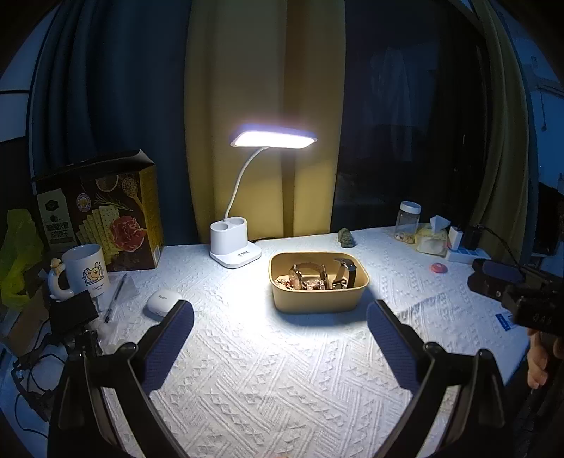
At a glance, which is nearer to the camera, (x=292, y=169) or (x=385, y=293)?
(x=385, y=293)

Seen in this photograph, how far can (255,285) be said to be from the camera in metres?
0.404

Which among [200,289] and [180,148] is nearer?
[200,289]

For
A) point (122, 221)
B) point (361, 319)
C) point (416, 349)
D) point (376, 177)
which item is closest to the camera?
point (416, 349)

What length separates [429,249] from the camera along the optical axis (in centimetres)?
50.1

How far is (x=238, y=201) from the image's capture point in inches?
20.08

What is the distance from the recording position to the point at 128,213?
350mm

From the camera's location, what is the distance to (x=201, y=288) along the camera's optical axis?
0.381 meters

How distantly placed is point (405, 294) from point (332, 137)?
382 mm

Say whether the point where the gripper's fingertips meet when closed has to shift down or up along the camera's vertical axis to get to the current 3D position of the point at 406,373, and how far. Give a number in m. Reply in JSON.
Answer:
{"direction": "down", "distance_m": 0.018}

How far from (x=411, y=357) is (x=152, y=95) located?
60.9 cm

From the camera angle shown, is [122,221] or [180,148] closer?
[122,221]

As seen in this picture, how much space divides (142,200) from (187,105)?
239 millimetres

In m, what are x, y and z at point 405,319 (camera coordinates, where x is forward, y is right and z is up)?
(0.313, 0.220, -0.138)

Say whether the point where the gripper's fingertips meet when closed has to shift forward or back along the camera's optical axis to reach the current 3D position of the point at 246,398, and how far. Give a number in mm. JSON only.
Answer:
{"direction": "forward", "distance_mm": 72}

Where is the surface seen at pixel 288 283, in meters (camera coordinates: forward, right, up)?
(0.392, 0.018, -0.079)

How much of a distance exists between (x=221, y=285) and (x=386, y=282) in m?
0.334

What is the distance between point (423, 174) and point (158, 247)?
989mm

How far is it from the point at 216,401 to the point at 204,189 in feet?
1.490

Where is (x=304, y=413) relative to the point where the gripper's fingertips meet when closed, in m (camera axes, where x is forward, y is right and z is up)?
(0.056, 0.029, -0.162)

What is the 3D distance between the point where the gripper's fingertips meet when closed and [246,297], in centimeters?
25.5

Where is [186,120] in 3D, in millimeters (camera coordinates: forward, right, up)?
(412, -214, 277)

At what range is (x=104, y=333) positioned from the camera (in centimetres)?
23.6

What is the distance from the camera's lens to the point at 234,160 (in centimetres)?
45.2

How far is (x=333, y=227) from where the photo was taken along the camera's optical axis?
654mm

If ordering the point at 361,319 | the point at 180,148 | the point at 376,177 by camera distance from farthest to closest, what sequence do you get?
the point at 376,177 → the point at 180,148 → the point at 361,319

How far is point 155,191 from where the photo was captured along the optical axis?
0.442 m
